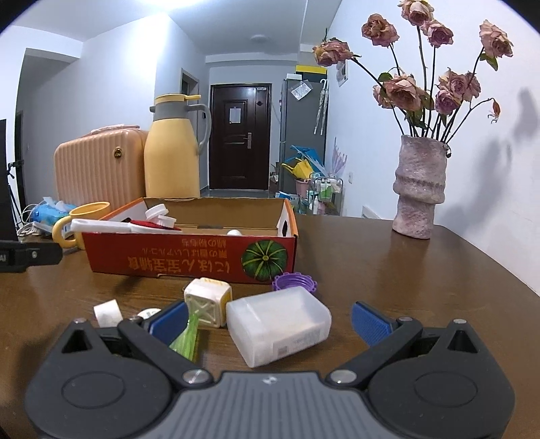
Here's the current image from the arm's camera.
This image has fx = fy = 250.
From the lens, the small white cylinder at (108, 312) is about 19.3 centimeters away.
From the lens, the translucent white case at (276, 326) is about 20.1 centimeters away.
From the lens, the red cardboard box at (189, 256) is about 31.9 centimeters away.
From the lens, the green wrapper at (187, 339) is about 20.0 centimeters away.
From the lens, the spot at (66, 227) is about 44.9 centimeters away.
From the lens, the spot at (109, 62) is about 201.5 centimeters away.
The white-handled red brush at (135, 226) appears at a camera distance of 34.0 centimeters.
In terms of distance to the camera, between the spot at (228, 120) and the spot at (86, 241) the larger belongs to the spot at (228, 120).
